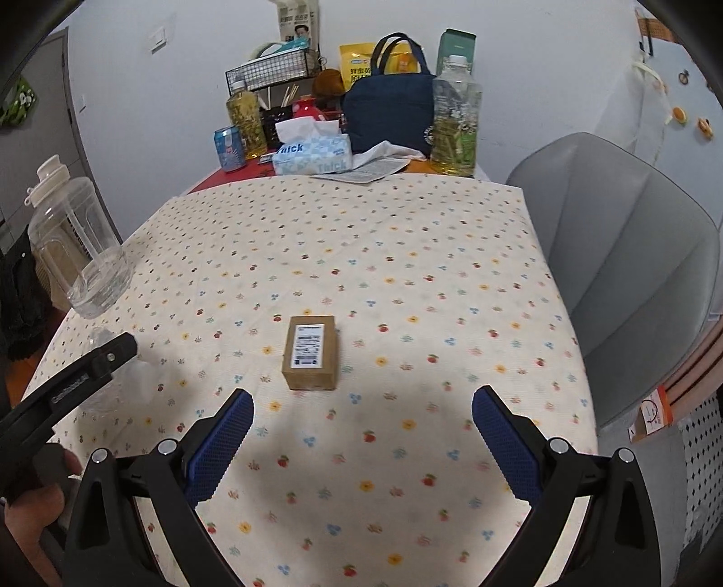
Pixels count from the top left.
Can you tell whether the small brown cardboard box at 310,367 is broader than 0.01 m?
yep
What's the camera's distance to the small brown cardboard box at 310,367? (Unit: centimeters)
16.3 cm
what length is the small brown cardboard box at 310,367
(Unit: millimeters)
50 mm
